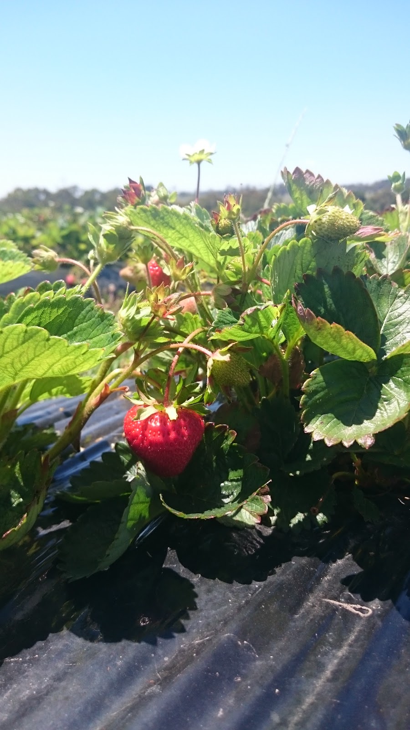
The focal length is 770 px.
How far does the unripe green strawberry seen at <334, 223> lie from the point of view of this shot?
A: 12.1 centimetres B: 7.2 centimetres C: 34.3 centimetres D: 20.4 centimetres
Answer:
C
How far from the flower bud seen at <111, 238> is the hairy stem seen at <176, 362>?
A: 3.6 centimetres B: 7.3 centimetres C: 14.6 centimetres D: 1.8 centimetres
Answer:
B
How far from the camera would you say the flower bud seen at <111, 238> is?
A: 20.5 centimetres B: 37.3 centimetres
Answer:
B
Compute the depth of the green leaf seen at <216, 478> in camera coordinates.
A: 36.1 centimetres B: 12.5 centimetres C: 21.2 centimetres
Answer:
A
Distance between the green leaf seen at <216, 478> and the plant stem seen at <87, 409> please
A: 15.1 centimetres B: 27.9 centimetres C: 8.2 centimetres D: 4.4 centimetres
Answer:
C
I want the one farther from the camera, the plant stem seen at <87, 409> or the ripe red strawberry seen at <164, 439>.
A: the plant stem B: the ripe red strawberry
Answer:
A
